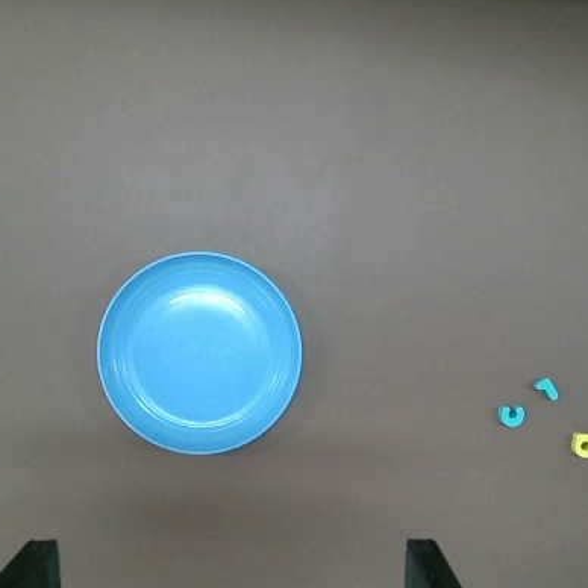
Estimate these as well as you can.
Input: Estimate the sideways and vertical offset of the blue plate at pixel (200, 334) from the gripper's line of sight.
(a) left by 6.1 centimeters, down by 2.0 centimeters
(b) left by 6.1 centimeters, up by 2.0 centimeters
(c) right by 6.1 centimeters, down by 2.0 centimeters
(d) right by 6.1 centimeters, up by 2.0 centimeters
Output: (b) left by 6.1 centimeters, up by 2.0 centimeters
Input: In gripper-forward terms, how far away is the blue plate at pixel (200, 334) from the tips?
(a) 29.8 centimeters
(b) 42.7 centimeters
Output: (b) 42.7 centimeters
